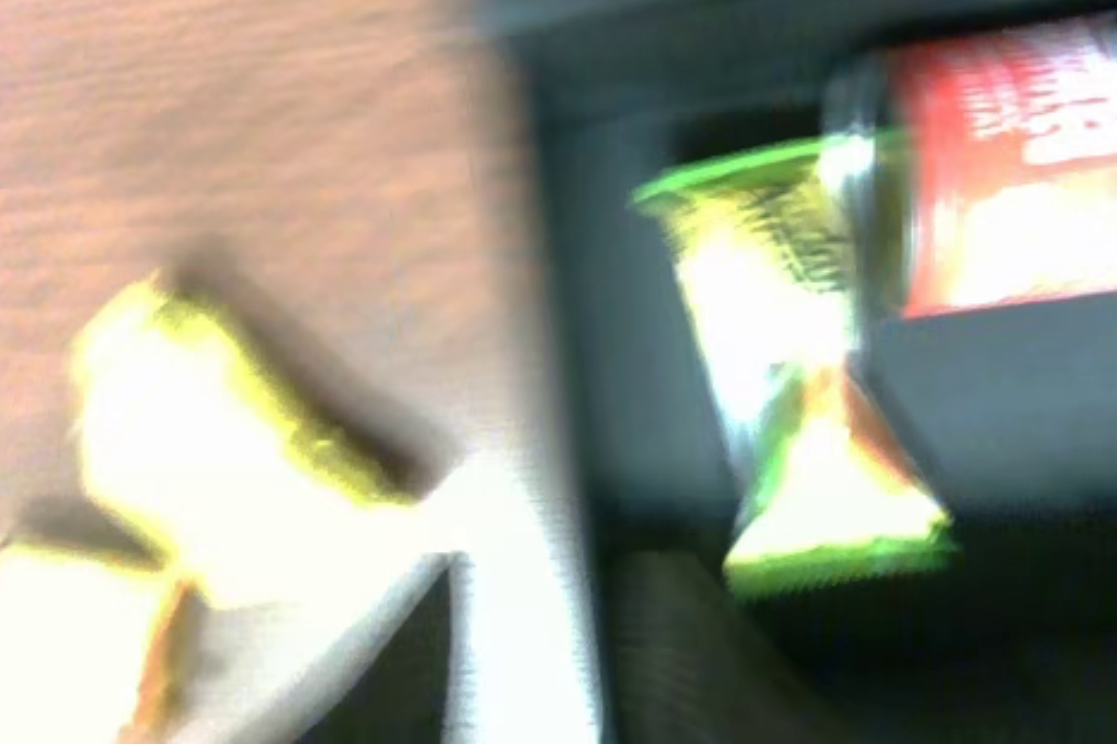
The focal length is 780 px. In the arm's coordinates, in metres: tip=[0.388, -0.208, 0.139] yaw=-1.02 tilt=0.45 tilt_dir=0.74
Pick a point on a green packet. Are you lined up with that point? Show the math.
Green packet: pixel (807, 372)
Spot straight below the gripper: (587, 414)
Error right in the picture: about 0.060 m
Error up in the picture: about 0.017 m
Picture right, in the arm's axes = (cos(yaw), sin(yaw)) = (cos(-1.02), sin(-1.02)) = (0.523, -0.852)
Picture up, in the arm's axes = (-sin(yaw), cos(yaw)) = (0.852, 0.523)
Move = error right * picture right + error up * picture up = 0.060 * (0.523, -0.852) + 0.017 * (0.852, 0.523) = (0.046, -0.042) m
Target = tip + move = (0.388, -0.208) + (0.046, -0.042) = (0.434, -0.250) m
Distance to move = sqrt(0.046^2 + (-0.042)^2) = 0.062 m
Lined up (within 0.02 m)? 0.062 >= 0.02, so no
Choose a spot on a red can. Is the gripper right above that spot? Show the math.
Red can: pixel (1082, 156)
Spot straight below the gripper: (587, 414)
Error right in the picture: about 0.107 m
Error up in the picture: about 0.068 m
Picture right, in the arm's axes = (cos(yaw), sin(yaw)) = (cos(-1.02), sin(-1.02)) = (0.523, -0.852)
Picture up, in the arm's axes = (-sin(yaw), cos(yaw)) = (0.852, 0.523)
Move = error right * picture right + error up * picture up = 0.107 * (0.523, -0.852) + 0.068 * (0.852, 0.523) = (0.114, -0.056) m
Target = tip + move = (0.388, -0.208) + (0.114, -0.056) = (0.502, -0.264) m
Distance to move = sqrt(0.114^2 + (-0.056)^2) = 0.127 m
Lined up (within 0.02 m)? 0.127 >= 0.02, so no
